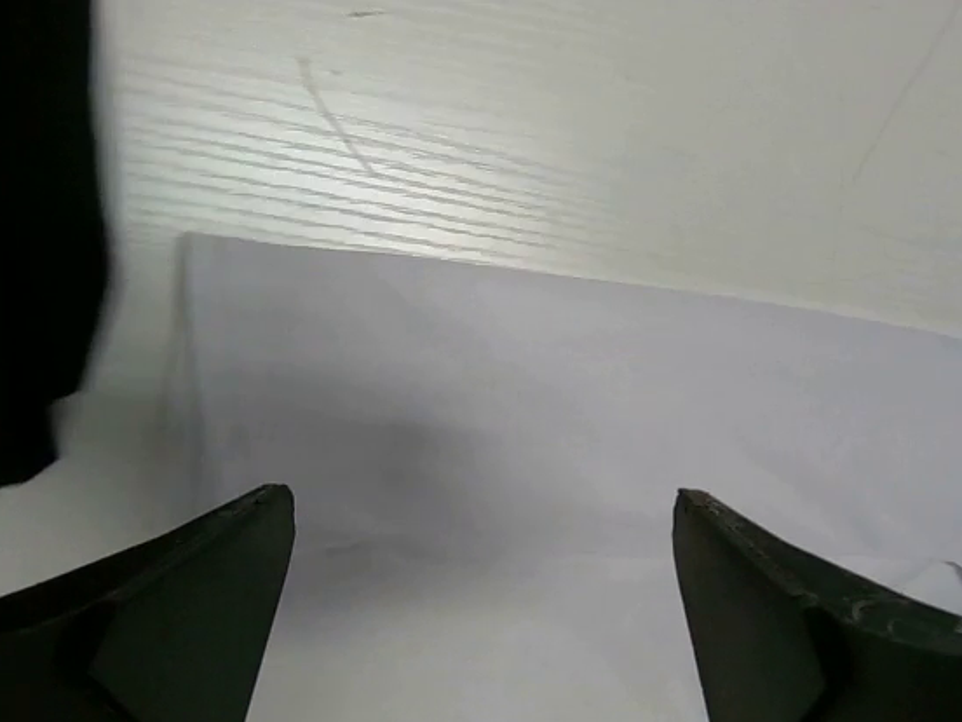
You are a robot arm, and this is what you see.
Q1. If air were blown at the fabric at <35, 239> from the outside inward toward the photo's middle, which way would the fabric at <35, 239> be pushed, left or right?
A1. right

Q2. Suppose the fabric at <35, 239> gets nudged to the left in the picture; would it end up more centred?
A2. no

